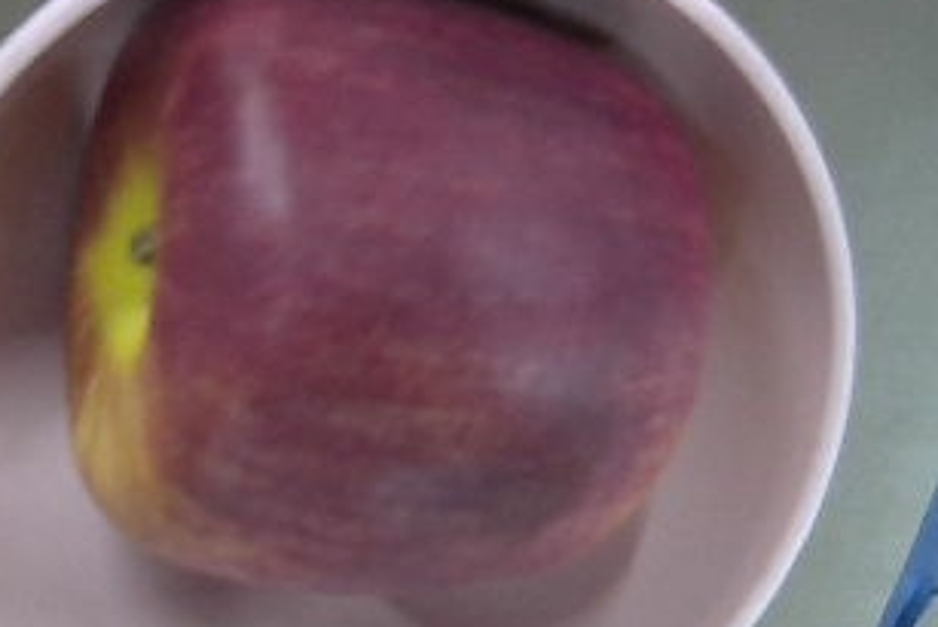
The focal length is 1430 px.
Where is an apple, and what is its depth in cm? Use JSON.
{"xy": [392, 255], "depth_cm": 14.9}
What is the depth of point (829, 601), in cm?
25.1
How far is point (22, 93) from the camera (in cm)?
17.1
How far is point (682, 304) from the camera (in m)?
0.16
